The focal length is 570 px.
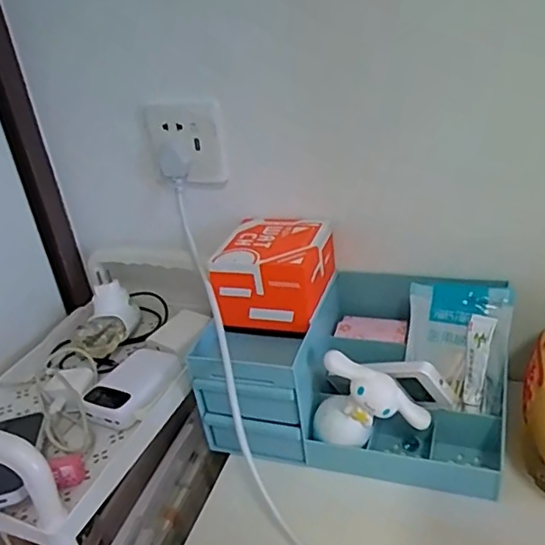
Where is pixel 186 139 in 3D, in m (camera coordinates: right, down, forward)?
(-0.091, -0.139, 0.600)

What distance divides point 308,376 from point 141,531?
218 millimetres

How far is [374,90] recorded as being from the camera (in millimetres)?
630

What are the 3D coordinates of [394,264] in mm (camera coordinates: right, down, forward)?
(141, -10, 658)

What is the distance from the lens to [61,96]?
2.298 ft

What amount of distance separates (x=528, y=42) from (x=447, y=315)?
33.7 cm

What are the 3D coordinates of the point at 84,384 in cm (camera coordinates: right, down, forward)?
(-19.5, 11.6, 59.4)

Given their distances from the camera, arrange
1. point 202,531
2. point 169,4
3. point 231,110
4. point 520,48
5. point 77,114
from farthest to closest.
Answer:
point 169,4, point 77,114, point 520,48, point 231,110, point 202,531

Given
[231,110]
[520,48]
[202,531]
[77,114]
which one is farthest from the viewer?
[77,114]

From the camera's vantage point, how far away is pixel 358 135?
0.639 m

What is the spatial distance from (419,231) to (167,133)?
1.004 ft

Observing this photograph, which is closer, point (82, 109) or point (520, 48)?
point (520, 48)

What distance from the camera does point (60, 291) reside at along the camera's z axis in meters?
0.717

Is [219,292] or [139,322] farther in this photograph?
[139,322]

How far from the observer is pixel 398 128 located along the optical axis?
0.650m

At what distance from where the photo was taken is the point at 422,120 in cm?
65.2

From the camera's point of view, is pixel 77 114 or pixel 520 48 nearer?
pixel 520 48

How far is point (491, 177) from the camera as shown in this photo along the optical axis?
2.200 feet

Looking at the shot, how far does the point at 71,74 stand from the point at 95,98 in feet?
0.177

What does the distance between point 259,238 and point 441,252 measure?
22.7cm

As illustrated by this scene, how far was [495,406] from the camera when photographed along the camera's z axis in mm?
542

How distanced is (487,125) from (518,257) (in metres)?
0.158

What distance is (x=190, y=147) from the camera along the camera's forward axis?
23.75 inches
